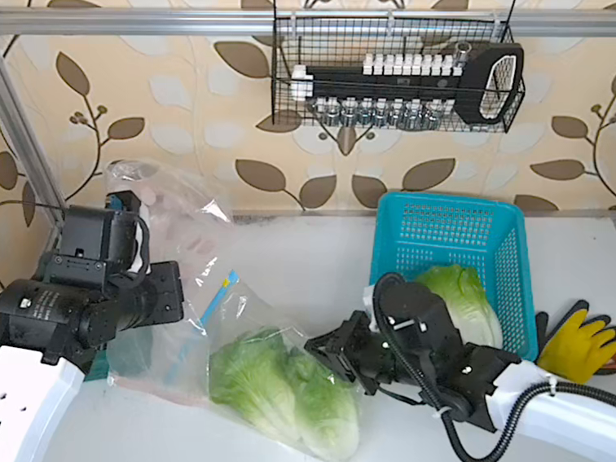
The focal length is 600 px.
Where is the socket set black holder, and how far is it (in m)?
(484, 83), 0.853 m
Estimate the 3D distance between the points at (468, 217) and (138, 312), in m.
0.729
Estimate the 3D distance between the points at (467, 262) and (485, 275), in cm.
4.6
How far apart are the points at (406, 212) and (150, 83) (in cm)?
51.6
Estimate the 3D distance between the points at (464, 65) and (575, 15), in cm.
24.3
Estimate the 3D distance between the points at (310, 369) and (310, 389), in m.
0.028
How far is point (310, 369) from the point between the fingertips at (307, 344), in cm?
3.7
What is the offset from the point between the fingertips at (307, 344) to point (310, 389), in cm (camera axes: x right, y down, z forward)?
0.4, 6.2, -0.1
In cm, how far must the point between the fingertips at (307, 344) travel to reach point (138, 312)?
28.6
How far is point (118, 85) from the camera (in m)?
1.051
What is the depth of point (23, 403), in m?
0.436
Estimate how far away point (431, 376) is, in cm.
64.3
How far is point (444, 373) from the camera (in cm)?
65.7
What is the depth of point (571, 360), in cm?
96.8
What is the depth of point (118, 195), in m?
0.647
